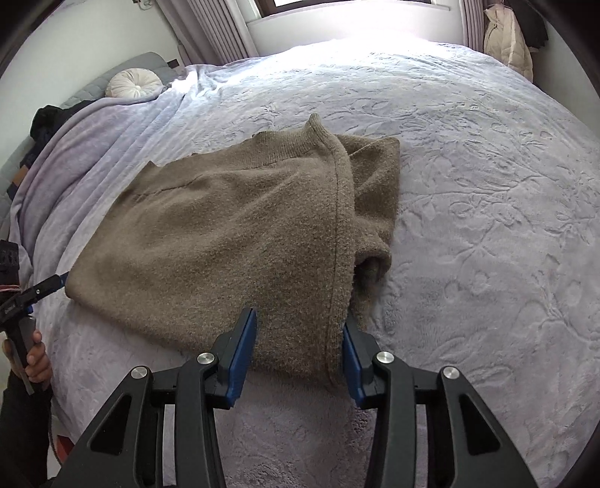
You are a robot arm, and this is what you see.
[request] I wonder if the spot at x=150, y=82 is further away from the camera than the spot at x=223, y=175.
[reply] yes
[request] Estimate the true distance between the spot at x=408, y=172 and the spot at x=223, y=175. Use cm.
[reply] 19 centimetres or so.
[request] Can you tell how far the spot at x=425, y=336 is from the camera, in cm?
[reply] Depth: 10 centimetres.
